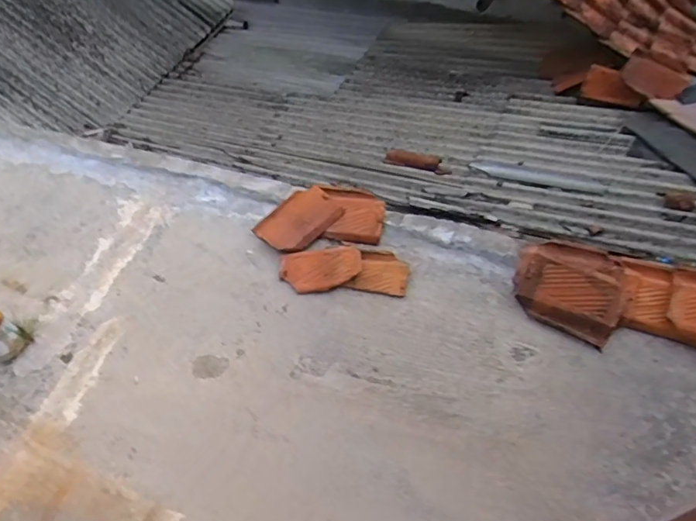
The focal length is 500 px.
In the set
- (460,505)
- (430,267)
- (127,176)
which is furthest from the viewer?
(127,176)

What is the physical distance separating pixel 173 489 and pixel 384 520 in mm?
583

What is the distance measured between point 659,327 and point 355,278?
35.92 inches

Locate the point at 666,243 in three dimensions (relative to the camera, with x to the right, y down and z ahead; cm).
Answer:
(123.4, -6.4, 202.6)

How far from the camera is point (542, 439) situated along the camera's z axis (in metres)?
1.393

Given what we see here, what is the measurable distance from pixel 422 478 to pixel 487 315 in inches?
21.42

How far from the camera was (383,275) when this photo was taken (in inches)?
67.05

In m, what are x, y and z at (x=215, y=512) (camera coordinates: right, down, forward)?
(-0.353, 0.672, 1.305)

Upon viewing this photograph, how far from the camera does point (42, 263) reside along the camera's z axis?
6.014 feet

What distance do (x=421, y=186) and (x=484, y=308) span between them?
1.081 meters

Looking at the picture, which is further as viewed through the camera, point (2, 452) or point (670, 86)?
point (670, 86)

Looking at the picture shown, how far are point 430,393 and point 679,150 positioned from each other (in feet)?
5.324

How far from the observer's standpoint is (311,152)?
287.7cm

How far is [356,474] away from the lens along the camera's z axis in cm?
135.4

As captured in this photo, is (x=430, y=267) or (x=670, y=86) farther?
(x=670, y=86)

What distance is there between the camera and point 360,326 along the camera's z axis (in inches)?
63.61

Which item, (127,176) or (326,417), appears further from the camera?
(127,176)

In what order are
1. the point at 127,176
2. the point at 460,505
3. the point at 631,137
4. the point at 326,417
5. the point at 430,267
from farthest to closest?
the point at 631,137, the point at 127,176, the point at 430,267, the point at 326,417, the point at 460,505

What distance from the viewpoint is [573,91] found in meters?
2.607

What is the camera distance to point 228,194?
1.988m

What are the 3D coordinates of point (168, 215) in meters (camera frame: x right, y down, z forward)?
(-0.714, -0.177, 1.956)

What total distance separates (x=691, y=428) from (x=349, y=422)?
90.3 centimetres

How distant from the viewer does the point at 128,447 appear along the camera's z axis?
1.425 m
